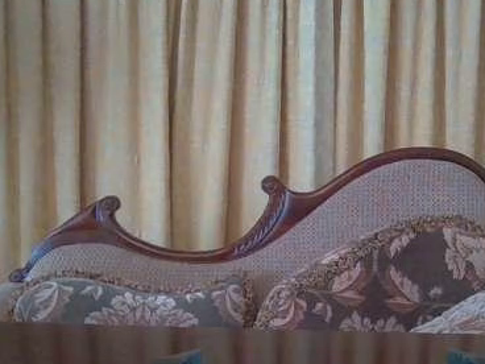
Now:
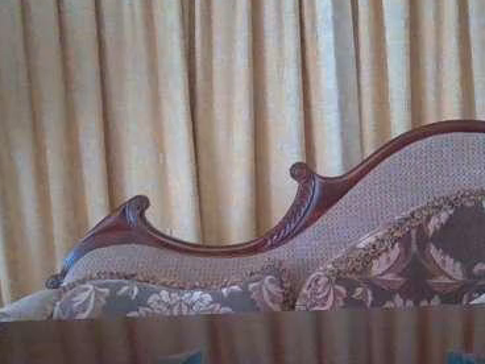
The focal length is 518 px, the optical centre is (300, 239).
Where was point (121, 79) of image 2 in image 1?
[101, 78]
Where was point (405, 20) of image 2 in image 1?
[384, 45]
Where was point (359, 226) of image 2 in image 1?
[324, 242]
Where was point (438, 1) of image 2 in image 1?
[417, 31]
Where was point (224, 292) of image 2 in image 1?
[188, 298]
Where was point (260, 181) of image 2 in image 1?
[232, 190]
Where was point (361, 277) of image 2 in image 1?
[322, 293]
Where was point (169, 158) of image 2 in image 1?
[143, 160]
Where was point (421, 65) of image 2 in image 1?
[396, 90]
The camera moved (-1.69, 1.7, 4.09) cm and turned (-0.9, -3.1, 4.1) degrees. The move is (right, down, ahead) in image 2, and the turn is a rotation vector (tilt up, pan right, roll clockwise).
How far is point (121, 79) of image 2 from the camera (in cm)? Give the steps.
Same point in image 1: (101, 78)
Lens distortion: small
Corrected for the turn = (101, 78) rotated by (0.9, 3.1, -4.1) degrees = (121, 86)
Parallax in y = 86 − 79 = 7 px, too small to triangulate
Estimated depth ≈ 222.2 cm
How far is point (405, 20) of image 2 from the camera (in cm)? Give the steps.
Same point in image 1: (384, 45)
Lens distortion: small
Corrected for the turn = (384, 45) rotated by (0.9, 3.1, -4.1) degrees = (399, 27)
Parallax in y = 27 − 20 = 7 px, too small to triangulate
Estimated depth ≈ 213.5 cm
